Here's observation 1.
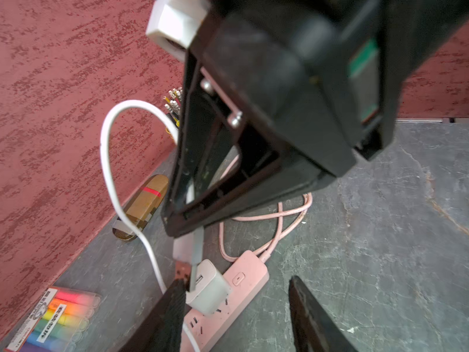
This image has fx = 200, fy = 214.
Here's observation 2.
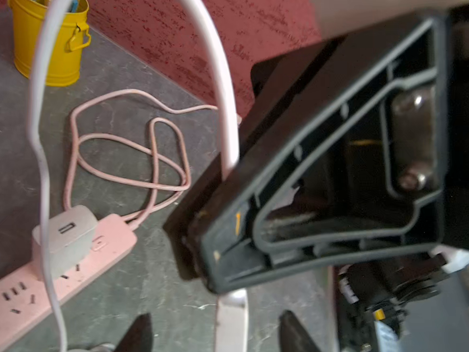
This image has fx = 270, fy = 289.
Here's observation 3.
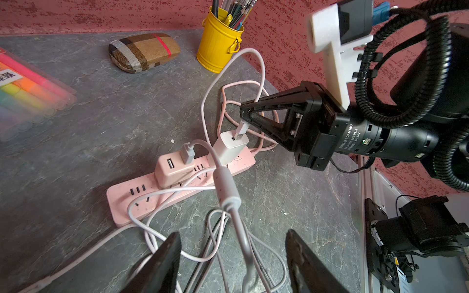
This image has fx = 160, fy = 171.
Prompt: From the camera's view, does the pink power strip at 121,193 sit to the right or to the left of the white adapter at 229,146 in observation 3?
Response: Left.

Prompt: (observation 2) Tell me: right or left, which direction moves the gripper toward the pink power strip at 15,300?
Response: Left.

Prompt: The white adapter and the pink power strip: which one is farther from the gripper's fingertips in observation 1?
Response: The pink power strip.

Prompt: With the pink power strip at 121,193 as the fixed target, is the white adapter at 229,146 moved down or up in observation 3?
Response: Down.

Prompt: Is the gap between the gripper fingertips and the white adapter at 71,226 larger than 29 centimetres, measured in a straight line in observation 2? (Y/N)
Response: N.

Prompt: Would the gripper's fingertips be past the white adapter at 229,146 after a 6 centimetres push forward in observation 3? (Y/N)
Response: N.

